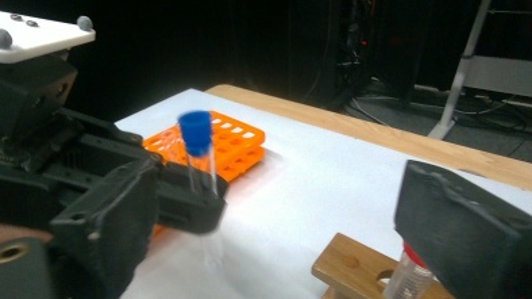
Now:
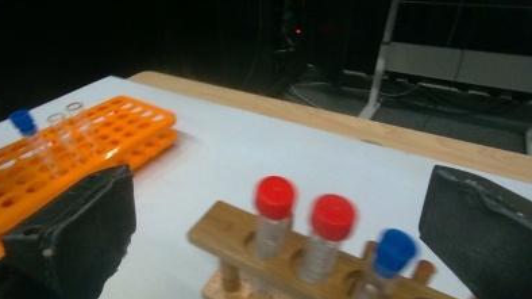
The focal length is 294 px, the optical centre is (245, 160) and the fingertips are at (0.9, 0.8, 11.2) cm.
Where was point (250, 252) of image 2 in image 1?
[383, 295]
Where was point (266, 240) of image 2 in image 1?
[405, 287]
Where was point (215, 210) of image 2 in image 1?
[337, 243]
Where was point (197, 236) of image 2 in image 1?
[323, 269]
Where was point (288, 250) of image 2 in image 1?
out of view
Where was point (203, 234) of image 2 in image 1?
[329, 269]
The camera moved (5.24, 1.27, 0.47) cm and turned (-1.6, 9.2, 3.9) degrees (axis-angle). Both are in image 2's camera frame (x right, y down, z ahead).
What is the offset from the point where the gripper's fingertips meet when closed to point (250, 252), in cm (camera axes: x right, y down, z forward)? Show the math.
Match in image 1: (383, 295)
Lens distortion: small
With the camera's turn undone = (383, 295) rotated by (1.6, -9.2, -3.9) degrees = (336, 270)
Parallax in x = 336 - 250 = 86 px
Pixels from centre = 336 - 245 = 91 px
Depth = (focal length · move right - pixels from centre · move ahead) / parallax = (294 · 5.24 - 91 · 0.47) / 86 = (1540.56 - 42.77) / 86 = 1497.79 / 86 = 17.4 cm
Right of the camera = (x - centre x) · depth / focal length = (250 - 245) · 17.4 / 294 = 0.3 cm
Down from the camera = (y - centre y) · depth / focal length = (252 - 160) · 17.4 / 294 = 5.4 cm
From the fingertips = (right, down, depth) - fingertips = (0.3, 5.4, 17.4) - (0.9, 0.8, 11.2) = (-0.6, 4.6, 6.2) cm
If I closed now, would that point be between the fingertips? no
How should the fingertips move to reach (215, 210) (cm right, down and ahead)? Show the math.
Match in image 1: (337, 243)
Lens distortion: small
With the camera's turn undone = (337, 243) rotated by (1.6, -9.2, -3.9) degrees = (292, 227)
Parallax in x = 292 - 215 = 77 px
Pixels from centre = 292 - 245 = 47 px
Depth = (focal length · move right - pixels from centre · move ahead) / parallax = (294 · 5.24 - 47 · 0.47) / 77 = (1540.56 - 22.09) / 77 = 1518.47 / 77 = 19.7 cm
Right of the camera = (x - centre x) · depth / focal length = (215 - 245) · 19.7 / 294 = -2.0 cm
Down from the camera = (y - centre y) · depth / focal length = (210 - 160) · 19.7 / 294 = 3.4 cm
From the fingertips = (right, down, depth) - fingertips = (-2.0, 3.4, 19.7) - (0.9, 0.8, 11.2) = (-2.9, 2.6, 8.5) cm
If I closed now, would that point be between the fingertips? no
